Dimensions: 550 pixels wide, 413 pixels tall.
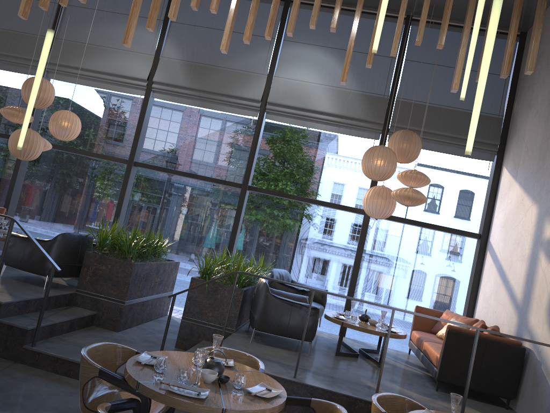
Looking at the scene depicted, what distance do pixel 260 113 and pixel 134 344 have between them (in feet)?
13.9

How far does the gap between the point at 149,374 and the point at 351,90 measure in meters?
6.09

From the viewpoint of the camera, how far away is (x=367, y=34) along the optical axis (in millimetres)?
7983

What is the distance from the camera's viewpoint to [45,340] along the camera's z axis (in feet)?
16.7

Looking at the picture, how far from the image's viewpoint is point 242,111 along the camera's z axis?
26.6ft

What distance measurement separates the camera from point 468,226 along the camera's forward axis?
939 inches

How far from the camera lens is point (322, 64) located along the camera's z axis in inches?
316

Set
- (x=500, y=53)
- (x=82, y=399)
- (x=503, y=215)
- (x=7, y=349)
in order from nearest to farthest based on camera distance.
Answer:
(x=82, y=399) < (x=7, y=349) < (x=503, y=215) < (x=500, y=53)

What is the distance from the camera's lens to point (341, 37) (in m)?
8.03

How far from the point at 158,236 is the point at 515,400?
519 centimetres

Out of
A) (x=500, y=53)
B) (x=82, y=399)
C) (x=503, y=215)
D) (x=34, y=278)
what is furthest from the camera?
(x=500, y=53)

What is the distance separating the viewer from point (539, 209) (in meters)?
5.65

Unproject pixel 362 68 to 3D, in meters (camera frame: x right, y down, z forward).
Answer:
(1.46, -2.29, 7.92)

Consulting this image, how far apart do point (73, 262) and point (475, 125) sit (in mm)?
5259

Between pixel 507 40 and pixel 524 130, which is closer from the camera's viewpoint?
pixel 507 40

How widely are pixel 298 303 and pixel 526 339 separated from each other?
2.35 metres

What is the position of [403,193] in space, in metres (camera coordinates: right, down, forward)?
(1.65, -0.17, 6.15)

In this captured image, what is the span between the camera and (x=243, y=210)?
26.3ft

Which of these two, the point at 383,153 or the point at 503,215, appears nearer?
the point at 383,153

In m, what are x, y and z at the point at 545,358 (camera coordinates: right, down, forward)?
(2.68, 1.51, 4.71)

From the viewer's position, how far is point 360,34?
26.2 ft

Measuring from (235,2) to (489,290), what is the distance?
515 cm

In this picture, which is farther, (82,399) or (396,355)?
(396,355)
